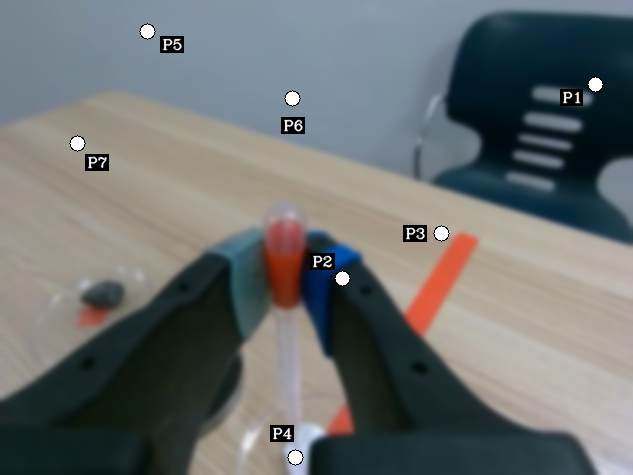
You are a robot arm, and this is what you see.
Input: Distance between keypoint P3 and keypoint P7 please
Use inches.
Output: 19.3 in
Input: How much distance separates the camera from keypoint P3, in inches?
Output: 14.3 in
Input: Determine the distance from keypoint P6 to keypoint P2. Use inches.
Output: 37.4 in
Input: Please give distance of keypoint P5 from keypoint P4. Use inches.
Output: 37.4 in
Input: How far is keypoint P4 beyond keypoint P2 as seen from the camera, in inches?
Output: 4.6 in
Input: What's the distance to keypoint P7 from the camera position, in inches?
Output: 20.6 in
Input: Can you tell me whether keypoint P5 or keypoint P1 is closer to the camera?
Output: keypoint P1
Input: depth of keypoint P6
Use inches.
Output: 38.1 in
